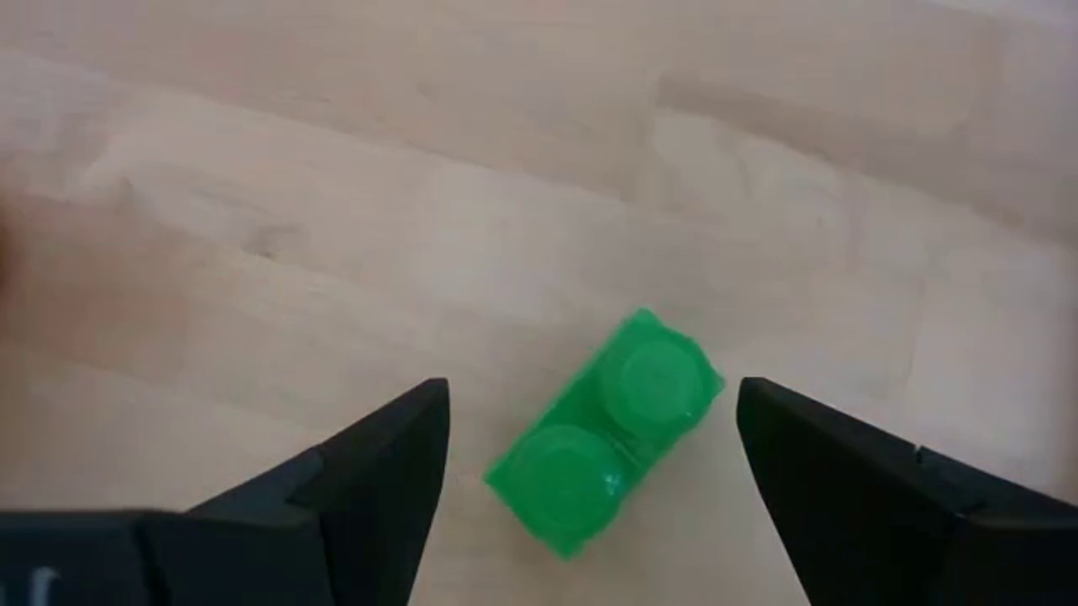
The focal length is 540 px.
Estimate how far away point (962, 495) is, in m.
0.060
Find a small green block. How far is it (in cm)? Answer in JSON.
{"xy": [607, 431], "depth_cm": 12.5}
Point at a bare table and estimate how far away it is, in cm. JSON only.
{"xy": [253, 186], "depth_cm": 16.8}
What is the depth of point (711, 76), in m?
0.167
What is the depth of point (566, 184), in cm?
16.3
